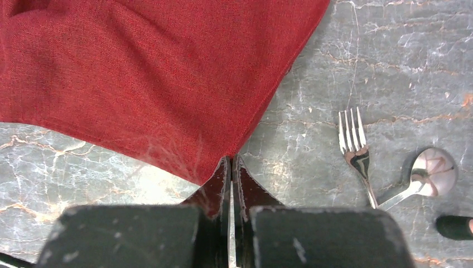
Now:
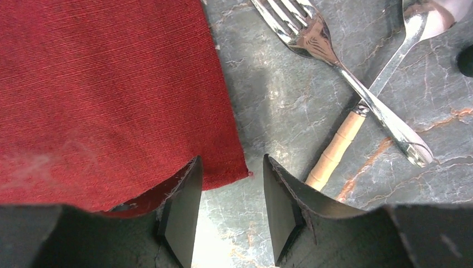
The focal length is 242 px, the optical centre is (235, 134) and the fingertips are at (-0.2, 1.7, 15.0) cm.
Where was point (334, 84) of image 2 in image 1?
[358, 193]
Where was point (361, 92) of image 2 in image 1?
[373, 205]
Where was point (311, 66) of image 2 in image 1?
[349, 174]
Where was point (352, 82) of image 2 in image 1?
[369, 196]
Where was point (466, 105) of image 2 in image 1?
[436, 256]
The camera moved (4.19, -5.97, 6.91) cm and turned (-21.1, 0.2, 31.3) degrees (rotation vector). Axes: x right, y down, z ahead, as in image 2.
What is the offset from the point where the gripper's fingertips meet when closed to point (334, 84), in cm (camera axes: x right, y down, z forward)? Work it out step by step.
In image 1: (358, 193)
Lens distortion: small
Without the rotation = (358, 193) rotated by (21.1, -0.2, -31.3) degrees = (349, 33)
Parallax in y = 33 - 84 = -51 px
Pixels from centre = 33 - 134 = -101 px
Depth = (focal length * move down - pixels from centre * move ahead) / parallax = (242 * (-5.97) - (-101) * 6.91) / (-51) = (-1444.74 - (-697.91)) / (-51) = -746.83 / (-51) = 14.6 cm
Right of the camera = (x - centre x) * depth / focal length = (334 - 235) * 14.6 / 242 = 6.0 cm
Down from the camera = (y - centre y) * depth / focal length = (84 - 134) * 14.6 / 242 = -3.0 cm
From the fingertips = (right, down, depth) - fingertips = (6.0, -3.0, 14.6) - (-0.2, 1.7, 15.0) = (6.2, -4.7, -0.4) cm
Would the fingertips close on that exact spot? no
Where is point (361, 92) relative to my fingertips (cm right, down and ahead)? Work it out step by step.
In image 1: (373, 205)
Lens distortion: small
Without the rotation = (373, 205) rotated by (21.1, -0.2, -31.3) degrees = (367, 36)
Parallax in y = 36 - 92 = -56 px
Pixels from centre = 36 - 134 = -98 px
Depth = (focal length * move down - pixels from centre * move ahead) / parallax = (242 * (-5.97) - (-98) * 6.91) / (-56) = (-1444.74 - (-677.18)) / (-56) = -767.56 / (-56) = 13.7 cm
Right of the camera = (x - centre x) * depth / focal length = (361 - 235) * 13.7 / 242 = 7.1 cm
Down from the camera = (y - centre y) * depth / focal length = (92 - 134) * 13.7 / 242 = -2.4 cm
From the fingertips = (right, down, depth) - fingertips = (7.1, -2.4, 13.7) - (-0.2, 1.7, 15.0) = (7.3, -4.1, -1.3) cm
Would the fingertips close on that exact spot? no
